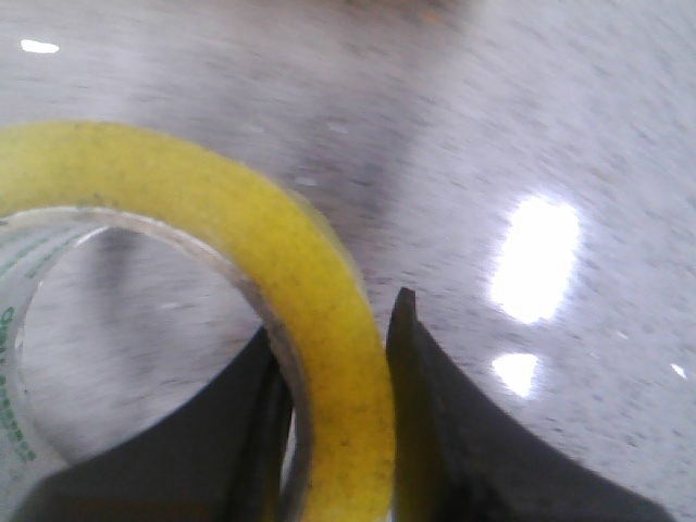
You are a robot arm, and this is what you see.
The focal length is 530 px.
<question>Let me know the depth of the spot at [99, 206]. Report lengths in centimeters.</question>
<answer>9.0 cm</answer>
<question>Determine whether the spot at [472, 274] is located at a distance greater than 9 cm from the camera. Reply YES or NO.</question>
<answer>YES</answer>
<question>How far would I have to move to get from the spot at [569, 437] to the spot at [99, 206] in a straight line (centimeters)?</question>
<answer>17.8 cm</answer>
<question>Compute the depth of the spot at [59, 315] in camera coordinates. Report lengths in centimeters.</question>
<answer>22.9 cm</answer>
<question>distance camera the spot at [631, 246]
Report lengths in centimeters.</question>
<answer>19.2 cm</answer>
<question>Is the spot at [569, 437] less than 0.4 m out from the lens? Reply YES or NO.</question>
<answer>YES</answer>
